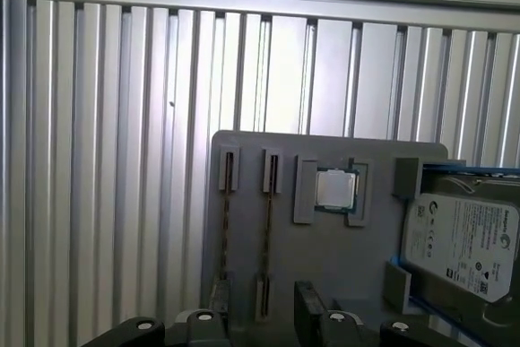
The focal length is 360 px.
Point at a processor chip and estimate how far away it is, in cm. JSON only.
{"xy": [338, 190], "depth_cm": 29.9}
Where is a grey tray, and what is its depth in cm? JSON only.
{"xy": [336, 264], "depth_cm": 31.4}
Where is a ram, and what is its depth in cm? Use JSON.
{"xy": [268, 233], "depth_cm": 30.6}
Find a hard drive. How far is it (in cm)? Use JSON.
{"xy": [460, 242], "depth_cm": 23.4}
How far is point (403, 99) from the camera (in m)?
0.308
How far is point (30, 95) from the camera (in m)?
0.304
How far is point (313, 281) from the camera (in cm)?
31.5
